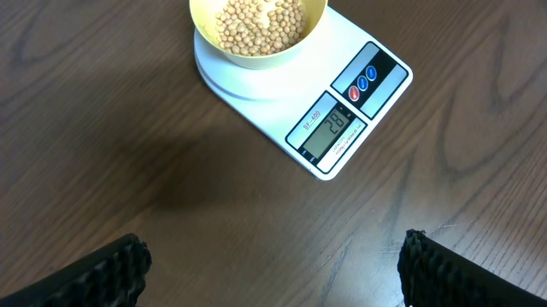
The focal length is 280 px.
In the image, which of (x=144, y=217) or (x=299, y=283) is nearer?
(x=299, y=283)

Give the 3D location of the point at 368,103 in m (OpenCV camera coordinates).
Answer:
(0.095, -0.051, 0.281)

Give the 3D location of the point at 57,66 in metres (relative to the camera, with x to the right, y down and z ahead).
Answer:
(-0.259, -0.105, 0.328)

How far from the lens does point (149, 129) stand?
1.002 feet

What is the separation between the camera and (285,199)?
0.282 m

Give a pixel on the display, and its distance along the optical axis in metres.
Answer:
[332, 130], 0.276 metres

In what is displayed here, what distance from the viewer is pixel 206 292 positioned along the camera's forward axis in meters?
0.268

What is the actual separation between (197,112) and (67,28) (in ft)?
0.672

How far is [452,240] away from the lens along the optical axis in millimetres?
267

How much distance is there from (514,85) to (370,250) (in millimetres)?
236

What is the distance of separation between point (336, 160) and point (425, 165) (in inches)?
3.70

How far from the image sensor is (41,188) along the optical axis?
0.978 ft

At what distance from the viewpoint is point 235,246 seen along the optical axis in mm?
276

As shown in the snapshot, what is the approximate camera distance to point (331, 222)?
276mm

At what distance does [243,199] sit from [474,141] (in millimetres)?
246

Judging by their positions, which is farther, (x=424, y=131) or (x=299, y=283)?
(x=424, y=131)

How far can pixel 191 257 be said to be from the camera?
0.904 feet
